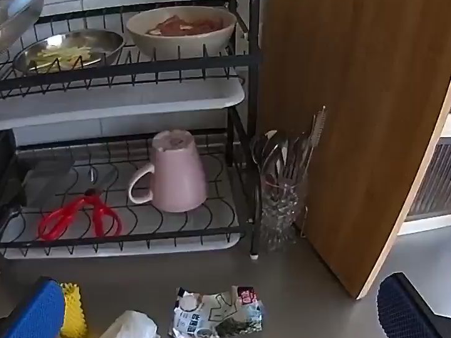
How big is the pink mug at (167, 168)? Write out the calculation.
Real size ≈ 11.9 cm
Edge pixels: (167, 131), (167, 211)
Size in the image = 211 - 131 = 80 px
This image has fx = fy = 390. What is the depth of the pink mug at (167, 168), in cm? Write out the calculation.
Distance from the camera = focal length × real size / size in the image = 390 × 11.9 / 80 = 58.0 cm
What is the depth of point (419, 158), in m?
0.352
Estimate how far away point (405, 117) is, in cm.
35.9
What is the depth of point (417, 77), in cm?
33.4
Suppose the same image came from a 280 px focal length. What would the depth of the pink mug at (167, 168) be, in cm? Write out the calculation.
Distance from the camera = focal length × real size / size in the image = 280 × 11.9 / 80 = 41.6 cm
